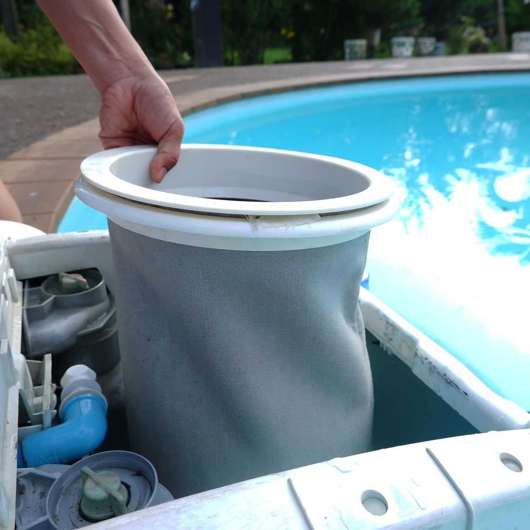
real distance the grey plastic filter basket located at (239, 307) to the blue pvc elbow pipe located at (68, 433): 19.5cm
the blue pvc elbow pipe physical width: 4.1cm
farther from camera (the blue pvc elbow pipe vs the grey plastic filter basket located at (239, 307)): the blue pvc elbow pipe
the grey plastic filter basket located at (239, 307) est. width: 24.2cm
